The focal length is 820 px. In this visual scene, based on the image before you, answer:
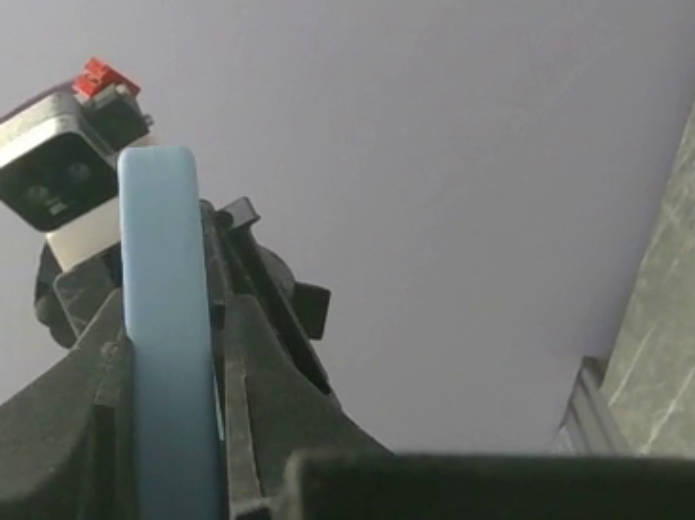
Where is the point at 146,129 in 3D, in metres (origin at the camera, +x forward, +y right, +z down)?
(0.302, -0.076, -0.050)

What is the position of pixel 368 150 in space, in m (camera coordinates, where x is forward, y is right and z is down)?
(0.760, 0.016, -0.101)

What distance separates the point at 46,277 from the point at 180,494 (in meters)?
0.297

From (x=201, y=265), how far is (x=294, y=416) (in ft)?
0.122

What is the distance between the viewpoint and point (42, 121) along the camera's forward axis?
27.9cm

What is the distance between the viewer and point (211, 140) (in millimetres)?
763

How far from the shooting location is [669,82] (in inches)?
28.38

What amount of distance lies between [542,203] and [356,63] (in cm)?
20.8

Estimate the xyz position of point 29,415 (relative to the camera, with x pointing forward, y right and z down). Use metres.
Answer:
(0.085, -0.034, 0.017)

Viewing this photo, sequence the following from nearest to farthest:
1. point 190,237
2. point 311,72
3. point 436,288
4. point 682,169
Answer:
point 190,237 → point 682,169 → point 311,72 → point 436,288

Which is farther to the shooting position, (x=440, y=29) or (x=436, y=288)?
(x=436, y=288)

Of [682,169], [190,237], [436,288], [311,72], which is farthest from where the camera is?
[436,288]

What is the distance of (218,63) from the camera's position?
2.420ft

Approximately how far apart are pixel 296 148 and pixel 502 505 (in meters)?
0.738

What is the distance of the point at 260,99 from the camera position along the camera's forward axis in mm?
748

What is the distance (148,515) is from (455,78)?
2.203ft

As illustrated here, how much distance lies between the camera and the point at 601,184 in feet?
2.480

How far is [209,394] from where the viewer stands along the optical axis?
0.355 ft

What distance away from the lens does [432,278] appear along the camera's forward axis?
799 millimetres

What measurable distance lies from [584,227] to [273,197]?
28.1cm

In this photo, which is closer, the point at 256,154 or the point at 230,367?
the point at 230,367

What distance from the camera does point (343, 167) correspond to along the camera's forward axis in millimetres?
766

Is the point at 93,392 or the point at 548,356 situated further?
the point at 548,356
